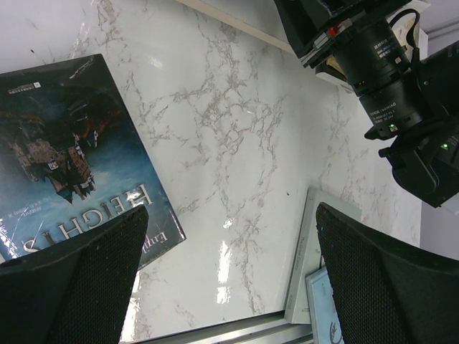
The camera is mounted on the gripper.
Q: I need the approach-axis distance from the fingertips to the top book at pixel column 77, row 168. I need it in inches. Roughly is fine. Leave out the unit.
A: 4
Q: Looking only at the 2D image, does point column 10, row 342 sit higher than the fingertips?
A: no
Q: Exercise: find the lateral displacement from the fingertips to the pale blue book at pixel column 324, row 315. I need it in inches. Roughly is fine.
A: right by 6
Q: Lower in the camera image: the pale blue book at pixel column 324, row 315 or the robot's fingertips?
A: the pale blue book at pixel column 324, row 315
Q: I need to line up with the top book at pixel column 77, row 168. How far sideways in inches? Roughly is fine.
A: left by 6
